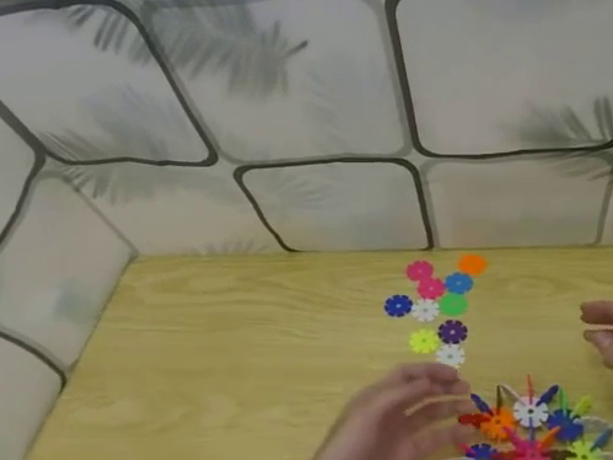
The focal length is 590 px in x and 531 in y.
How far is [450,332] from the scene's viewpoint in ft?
2.046

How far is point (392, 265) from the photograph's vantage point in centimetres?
71.3

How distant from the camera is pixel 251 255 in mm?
780

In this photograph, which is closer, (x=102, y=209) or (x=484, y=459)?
(x=484, y=459)

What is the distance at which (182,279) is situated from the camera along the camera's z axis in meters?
0.771

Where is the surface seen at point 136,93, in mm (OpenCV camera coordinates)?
(-149, -135, 566)

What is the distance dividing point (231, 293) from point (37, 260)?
202 mm

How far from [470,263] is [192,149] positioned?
0.335 m

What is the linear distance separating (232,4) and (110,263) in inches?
17.29

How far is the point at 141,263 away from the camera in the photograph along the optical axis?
2.642ft

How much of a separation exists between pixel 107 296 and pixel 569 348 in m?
0.543

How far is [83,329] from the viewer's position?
735mm

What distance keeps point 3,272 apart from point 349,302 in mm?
344

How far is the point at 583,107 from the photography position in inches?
18.41

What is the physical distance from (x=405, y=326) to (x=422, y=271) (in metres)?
0.083

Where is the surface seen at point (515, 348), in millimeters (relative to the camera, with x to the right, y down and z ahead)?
(214, 136, 583)

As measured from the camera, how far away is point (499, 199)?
59.2 centimetres

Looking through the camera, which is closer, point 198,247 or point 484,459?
point 484,459

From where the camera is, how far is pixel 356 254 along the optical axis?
0.740m

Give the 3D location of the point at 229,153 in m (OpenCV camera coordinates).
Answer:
(-0.074, -0.083, 0.605)
